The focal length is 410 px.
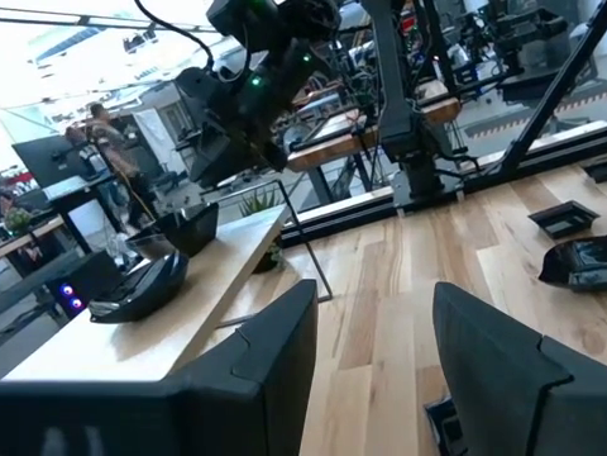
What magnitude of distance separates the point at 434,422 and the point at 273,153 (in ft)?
1.11

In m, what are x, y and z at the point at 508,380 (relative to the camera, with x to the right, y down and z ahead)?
(0.035, 0.026, 0.066)

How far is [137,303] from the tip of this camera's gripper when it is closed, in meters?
0.33

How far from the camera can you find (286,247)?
0.86 metres

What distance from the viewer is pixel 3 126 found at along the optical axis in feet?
12.41

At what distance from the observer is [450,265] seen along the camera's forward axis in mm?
544

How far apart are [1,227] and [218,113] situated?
3.87 metres

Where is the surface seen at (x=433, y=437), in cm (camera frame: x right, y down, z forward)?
(10.6, 17.1, 32.1)

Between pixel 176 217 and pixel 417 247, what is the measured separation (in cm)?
35.5

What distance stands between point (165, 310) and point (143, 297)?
0.082ft

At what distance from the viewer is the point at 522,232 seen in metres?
0.54

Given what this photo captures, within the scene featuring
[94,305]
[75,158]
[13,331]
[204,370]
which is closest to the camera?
[204,370]

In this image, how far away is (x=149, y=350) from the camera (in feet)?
1.10

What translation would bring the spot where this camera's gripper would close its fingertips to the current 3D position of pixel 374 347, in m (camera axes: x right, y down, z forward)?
(0.060, 0.115, 0.348)

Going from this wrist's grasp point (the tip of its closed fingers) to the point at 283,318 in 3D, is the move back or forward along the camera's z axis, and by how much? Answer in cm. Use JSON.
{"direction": "back", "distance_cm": 2.7}

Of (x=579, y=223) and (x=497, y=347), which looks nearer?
(x=497, y=347)

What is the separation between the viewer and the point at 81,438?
38 millimetres

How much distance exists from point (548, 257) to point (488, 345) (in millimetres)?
428

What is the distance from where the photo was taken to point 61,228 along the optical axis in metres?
3.80

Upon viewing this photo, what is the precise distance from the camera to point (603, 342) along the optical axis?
1.080 ft

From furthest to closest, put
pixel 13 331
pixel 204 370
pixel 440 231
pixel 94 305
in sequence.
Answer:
1. pixel 13 331
2. pixel 440 231
3. pixel 94 305
4. pixel 204 370

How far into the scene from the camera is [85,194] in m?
4.05

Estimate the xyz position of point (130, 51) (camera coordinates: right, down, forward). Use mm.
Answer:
(-1706, -1759, 4266)

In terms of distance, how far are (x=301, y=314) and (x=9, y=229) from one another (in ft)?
13.83

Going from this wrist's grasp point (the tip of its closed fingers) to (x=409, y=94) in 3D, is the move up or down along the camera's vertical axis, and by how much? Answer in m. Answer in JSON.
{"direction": "up", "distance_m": 0.249}

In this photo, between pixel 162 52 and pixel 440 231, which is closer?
pixel 440 231

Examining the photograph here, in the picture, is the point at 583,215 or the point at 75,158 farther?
the point at 75,158
